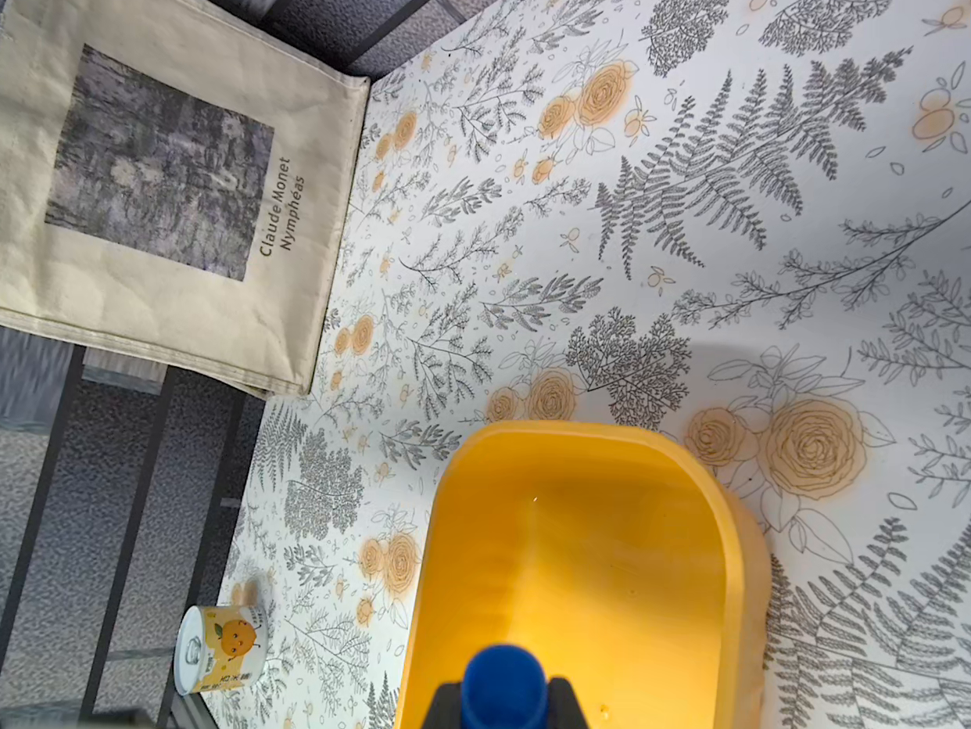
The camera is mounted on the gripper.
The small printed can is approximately 88 millimetres in width.
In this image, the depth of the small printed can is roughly 503 millimetres.
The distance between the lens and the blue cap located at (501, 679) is 84 millimetres.
